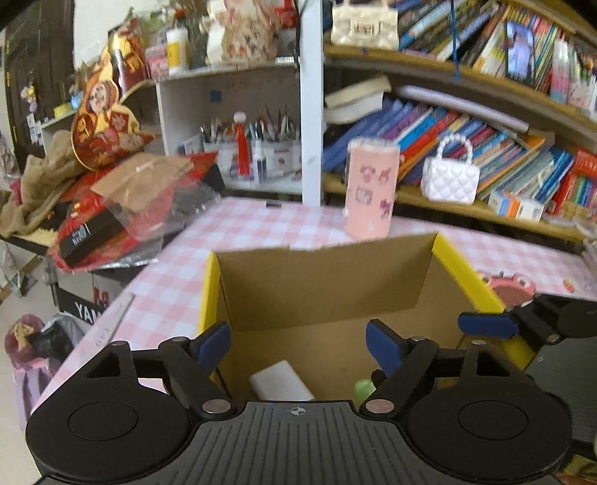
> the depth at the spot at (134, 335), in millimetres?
Maybe 299 mm.
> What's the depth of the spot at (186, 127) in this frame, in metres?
It's roughly 0.692 m from the lens.
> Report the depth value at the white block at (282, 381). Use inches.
Estimated at 9.3 in.
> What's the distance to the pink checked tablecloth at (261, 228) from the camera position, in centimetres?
Maybe 50.5 cm.
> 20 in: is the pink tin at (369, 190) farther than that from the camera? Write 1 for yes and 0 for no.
0
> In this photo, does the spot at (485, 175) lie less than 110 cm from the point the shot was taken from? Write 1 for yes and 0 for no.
1
